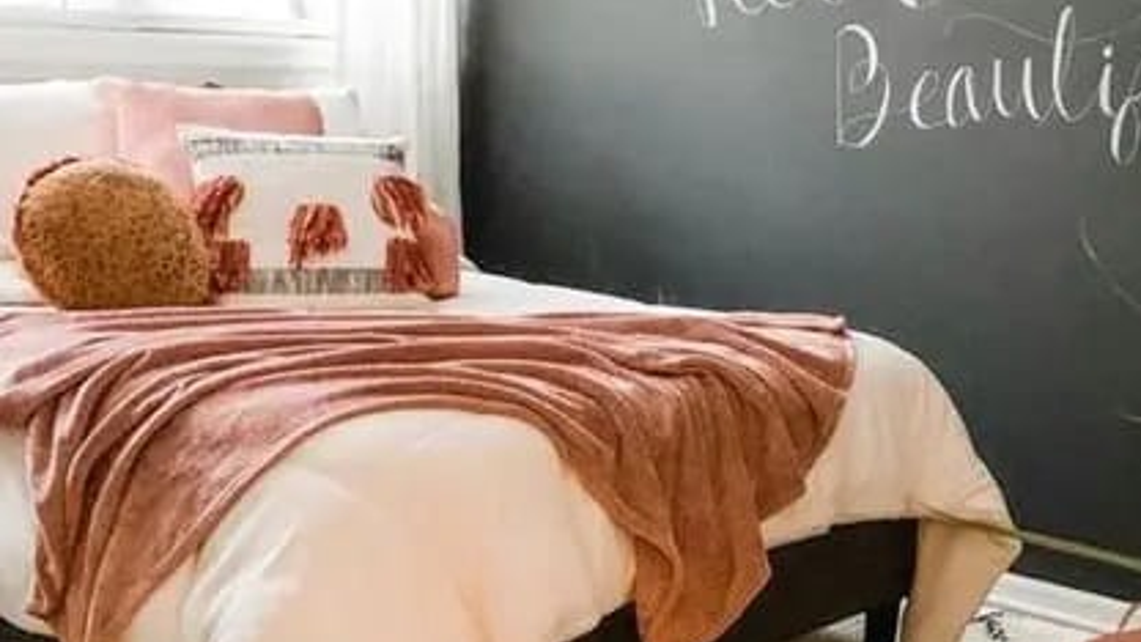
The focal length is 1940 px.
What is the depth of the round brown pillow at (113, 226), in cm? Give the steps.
Edge pixels: (12, 239), (204, 239)
True size ≈ 35.8 cm
Size in pixels = 204 - 12 = 192 px
Depth = focal length · true size / size in pixels = 1940 · 35.8 / 192 = 361.7 cm
